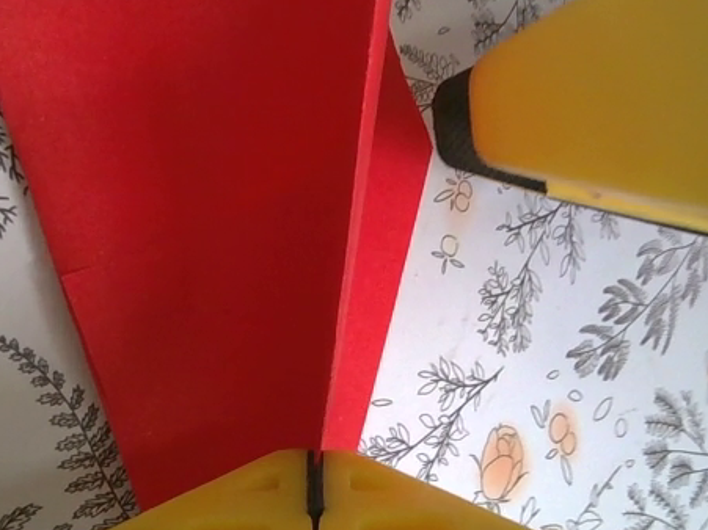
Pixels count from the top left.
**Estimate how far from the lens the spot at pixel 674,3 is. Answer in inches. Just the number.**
2.6

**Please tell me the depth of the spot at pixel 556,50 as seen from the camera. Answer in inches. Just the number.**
3.0

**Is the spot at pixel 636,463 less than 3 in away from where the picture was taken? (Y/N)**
N

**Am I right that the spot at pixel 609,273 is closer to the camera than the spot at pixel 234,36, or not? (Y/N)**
N

